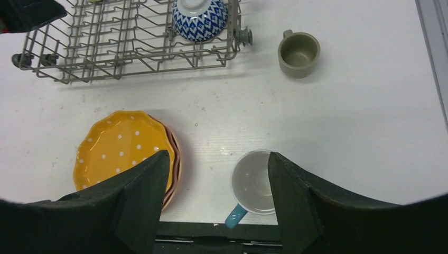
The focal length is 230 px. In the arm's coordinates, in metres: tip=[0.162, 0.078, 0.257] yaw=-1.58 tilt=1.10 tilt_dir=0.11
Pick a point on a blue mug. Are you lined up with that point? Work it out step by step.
Blue mug: at (249, 178)
Going straight down, the gripper lands at: (248, 166)
Offset right in the picture ≈ 0.000 m
Offset up in the picture ≈ -0.017 m
Picture right, in the arm's axes = (cos(yaw), sin(yaw)) = (cos(-1.58), sin(-1.58)) = (-0.009, -1.000)
Picture up, in the arm's axes = (-sin(yaw), cos(yaw)) = (1.000, -0.009)
Move = offset right × picture right + offset up × picture up = 0.000 × (-0.009, -1.000) + (-0.017) × (1.000, -0.009) = (-0.017, 0.000) m
New position = tip + move = (0.162, 0.078) + (-0.017, 0.000) = (0.145, 0.078) m
Length of the move = √((-0.017)² + 0.000²) = 0.017 m
Lined up (within 0.02 m)? 0.017 < 0.02, so yes
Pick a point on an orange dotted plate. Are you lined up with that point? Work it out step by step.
Orange dotted plate: at (126, 137)
Going straight down, the gripper lands at: (248, 166)
Offset right in the picture ≈ -0.223 m
Offset up in the picture ≈ 0.054 m
Picture right, in the arm's axes = (cos(yaw), sin(yaw)) = (cos(-1.58), sin(-1.58)) = (-0.009, -1.000)
Picture up, in the arm's axes = (-sin(yaw), cos(yaw)) = (1.000, -0.009)
Move = offset right × picture right + offset up × picture up = -0.223 × (-0.009, -1.000) + 0.054 × (1.000, -0.009) = (0.056, 0.223) m
New position = tip + move = (0.162, 0.078) + (0.056, 0.223) = (0.218, 0.301) m
Length of the move = √(0.056² + 0.223²) = 0.230 m
Lined up (within 0.02 m)? 0.230 ≥ 0.02, so no
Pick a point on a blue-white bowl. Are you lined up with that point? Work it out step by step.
Blue-white bowl: at (199, 15)
Going straight down, the gripper lands at: (248, 166)
Offset right in the picture ≈ -0.089 m
Offset up in the picture ≈ 0.281 m
Picture right, in the arm's axes = (cos(yaw), sin(yaw)) = (cos(-1.58), sin(-1.58)) = (-0.009, -1.000)
Picture up, in the arm's axes = (-sin(yaw), cos(yaw)) = (1.000, -0.009)
Move = offset right × picture right + offset up × picture up = -0.089 × (-0.009, -1.000) + 0.281 × (1.000, -0.009) = (0.282, 0.086) m
New position = tip + move = (0.162, 0.078) + (0.282, 0.086) = (0.444, 0.164) m
Length of the move = √(0.282² + 0.086²) = 0.295 m
Lined up (within 0.02 m)? 0.295 ≥ 0.02, so no
